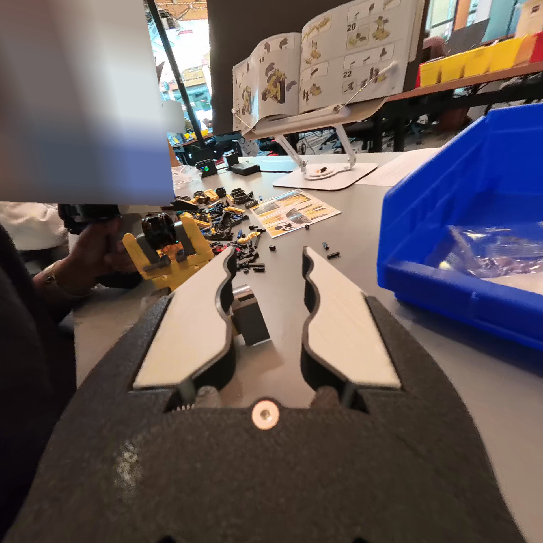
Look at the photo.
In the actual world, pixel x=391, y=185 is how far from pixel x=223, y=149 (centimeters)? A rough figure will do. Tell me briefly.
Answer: Pixel x=391, y=185 and pixel x=223, y=149 are 367 cm apart.
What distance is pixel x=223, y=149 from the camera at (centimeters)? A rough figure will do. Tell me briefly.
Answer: Looking through the camera, pixel x=223, y=149 is about 352 cm away.
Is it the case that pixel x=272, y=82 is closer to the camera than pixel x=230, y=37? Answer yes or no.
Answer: yes
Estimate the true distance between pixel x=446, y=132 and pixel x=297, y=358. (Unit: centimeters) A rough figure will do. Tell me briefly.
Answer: The straight-line distance between pixel x=446, y=132 and pixel x=297, y=358 is 428 cm.
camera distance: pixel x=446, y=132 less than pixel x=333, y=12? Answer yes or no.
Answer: no
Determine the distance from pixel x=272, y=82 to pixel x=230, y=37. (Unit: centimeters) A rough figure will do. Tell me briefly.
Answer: As the crow flies, pixel x=272, y=82 to pixel x=230, y=37 is 20 cm.
